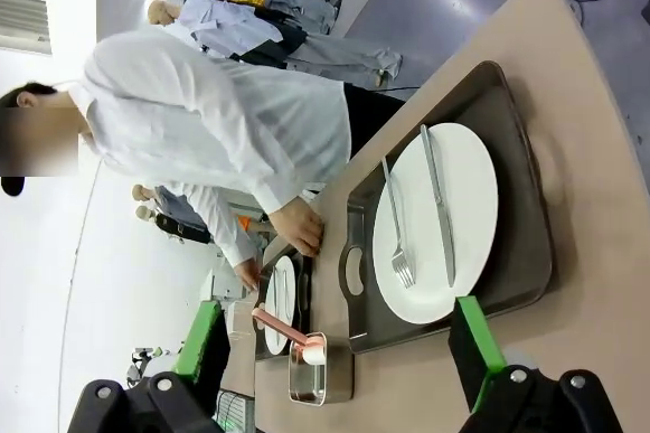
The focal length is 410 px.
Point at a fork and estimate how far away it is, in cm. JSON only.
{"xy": [398, 261], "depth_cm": 54.6}
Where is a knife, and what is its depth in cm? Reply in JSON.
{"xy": [443, 219], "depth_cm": 48.4}
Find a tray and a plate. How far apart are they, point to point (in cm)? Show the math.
Tray: at (516, 275), depth ≈ 37.9 cm
Plate: at (465, 171), depth ≈ 46.9 cm
Offset across the image ≈ 11.3 cm
Depth offset = 46.9 - 37.9 = 9.0 cm
Total distance = sqrt(offset across the image^2 + depth offset^2) = sqrt(11.3^2 + 9.0^2) = 14.4 cm
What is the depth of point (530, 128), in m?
0.404
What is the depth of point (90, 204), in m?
4.559
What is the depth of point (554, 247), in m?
0.348
